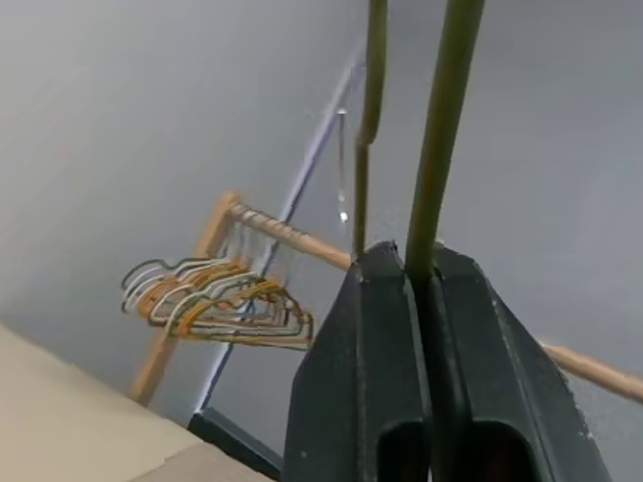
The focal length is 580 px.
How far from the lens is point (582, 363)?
71.2 cm

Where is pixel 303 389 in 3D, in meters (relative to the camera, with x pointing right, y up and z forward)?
(-0.002, -0.017, 0.067)

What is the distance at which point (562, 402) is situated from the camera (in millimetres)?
65

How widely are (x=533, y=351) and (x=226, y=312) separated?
76.3cm

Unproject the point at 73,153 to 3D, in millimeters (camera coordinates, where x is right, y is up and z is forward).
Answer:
(-369, 130, 870)

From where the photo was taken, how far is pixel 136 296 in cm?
74.5

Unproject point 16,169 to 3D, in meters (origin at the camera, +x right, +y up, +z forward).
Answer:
(-0.413, 0.097, 0.794)

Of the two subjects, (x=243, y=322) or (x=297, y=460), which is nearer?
(x=297, y=460)

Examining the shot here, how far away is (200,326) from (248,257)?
0.143 meters

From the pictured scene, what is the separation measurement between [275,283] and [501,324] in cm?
80.2

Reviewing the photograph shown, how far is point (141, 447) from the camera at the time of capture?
0.705 m

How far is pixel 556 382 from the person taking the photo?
6.6cm

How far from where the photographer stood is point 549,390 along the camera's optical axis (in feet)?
0.215

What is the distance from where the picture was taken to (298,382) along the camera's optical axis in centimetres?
6.8

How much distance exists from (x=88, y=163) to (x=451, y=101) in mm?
924

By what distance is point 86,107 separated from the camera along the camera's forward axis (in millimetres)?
855

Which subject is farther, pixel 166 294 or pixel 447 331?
pixel 166 294

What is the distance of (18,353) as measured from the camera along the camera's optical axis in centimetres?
82.4

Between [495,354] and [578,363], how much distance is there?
729 millimetres

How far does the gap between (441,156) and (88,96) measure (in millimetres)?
872

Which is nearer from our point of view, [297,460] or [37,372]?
[297,460]
